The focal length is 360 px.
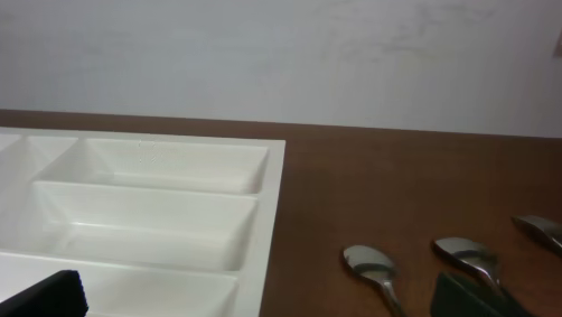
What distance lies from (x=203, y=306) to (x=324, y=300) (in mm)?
100

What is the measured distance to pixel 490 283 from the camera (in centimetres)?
32.5

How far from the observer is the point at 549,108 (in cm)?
57.9

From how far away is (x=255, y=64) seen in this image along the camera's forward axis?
589 millimetres

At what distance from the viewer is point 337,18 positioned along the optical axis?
54.8cm

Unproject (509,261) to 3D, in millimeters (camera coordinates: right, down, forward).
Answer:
(212, 96, 352)

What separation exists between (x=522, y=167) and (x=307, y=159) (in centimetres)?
28.7

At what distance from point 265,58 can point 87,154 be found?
0.30 meters

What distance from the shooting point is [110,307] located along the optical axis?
27.6 centimetres

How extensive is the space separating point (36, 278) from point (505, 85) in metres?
0.64

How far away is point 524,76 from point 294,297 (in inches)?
19.42

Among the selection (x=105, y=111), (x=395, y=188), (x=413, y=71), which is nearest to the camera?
(x=395, y=188)

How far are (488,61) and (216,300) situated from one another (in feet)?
1.71

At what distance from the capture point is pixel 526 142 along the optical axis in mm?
576

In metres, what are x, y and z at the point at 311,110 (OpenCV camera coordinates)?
(0.050, -0.081, 0.616)

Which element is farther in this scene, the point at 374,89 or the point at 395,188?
the point at 374,89

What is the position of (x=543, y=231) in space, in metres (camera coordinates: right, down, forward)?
(0.261, 0.073, 0.380)

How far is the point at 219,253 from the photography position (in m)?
0.34

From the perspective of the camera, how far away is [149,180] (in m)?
0.46

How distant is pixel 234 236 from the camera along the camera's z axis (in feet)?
1.18

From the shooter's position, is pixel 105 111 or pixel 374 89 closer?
pixel 374 89

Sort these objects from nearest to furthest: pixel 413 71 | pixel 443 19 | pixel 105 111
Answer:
pixel 443 19 → pixel 413 71 → pixel 105 111

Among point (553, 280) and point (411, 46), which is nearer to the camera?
point (553, 280)
